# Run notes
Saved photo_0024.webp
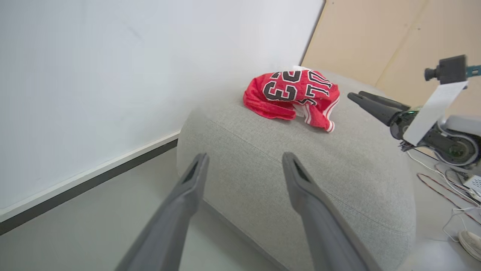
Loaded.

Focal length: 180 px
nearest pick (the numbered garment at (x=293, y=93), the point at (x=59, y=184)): the numbered garment at (x=293, y=93)
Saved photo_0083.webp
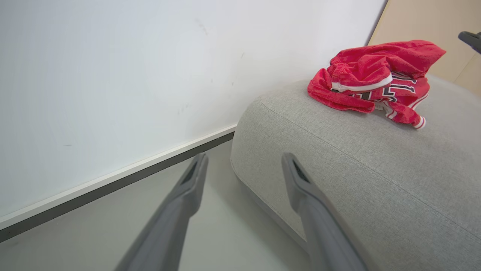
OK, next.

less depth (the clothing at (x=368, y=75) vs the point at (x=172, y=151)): the clothing at (x=368, y=75)
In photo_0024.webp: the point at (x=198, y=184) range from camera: 8.7cm
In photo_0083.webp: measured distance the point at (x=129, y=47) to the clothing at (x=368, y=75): 49.1cm
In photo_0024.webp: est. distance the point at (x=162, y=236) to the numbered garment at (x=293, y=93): 40.4cm
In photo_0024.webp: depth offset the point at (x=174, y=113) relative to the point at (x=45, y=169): 27.9cm
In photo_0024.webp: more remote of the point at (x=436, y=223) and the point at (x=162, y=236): the point at (x=436, y=223)
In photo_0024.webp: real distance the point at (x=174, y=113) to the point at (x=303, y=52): 130.6cm
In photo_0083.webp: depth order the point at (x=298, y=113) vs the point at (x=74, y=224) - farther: the point at (x=74, y=224)
